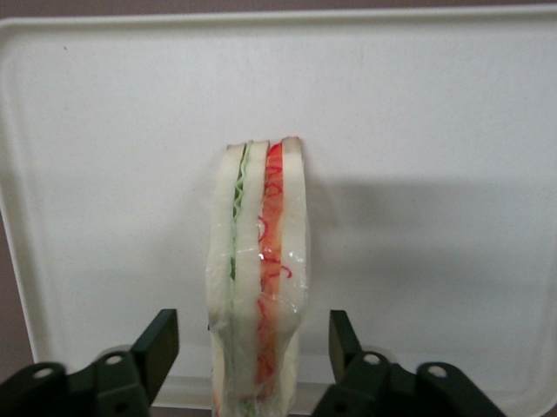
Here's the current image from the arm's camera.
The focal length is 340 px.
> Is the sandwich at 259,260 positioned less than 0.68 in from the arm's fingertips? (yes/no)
No
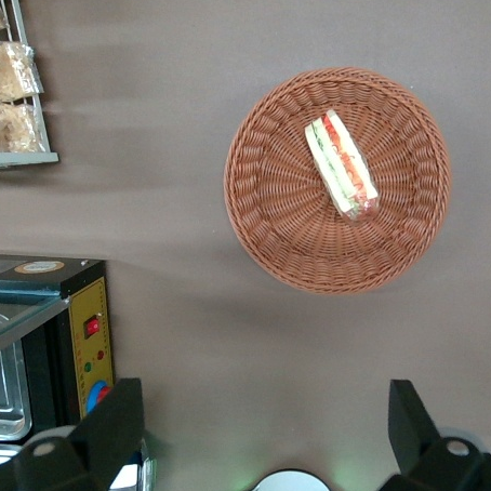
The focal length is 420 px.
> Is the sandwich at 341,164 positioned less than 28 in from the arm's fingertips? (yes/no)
Yes
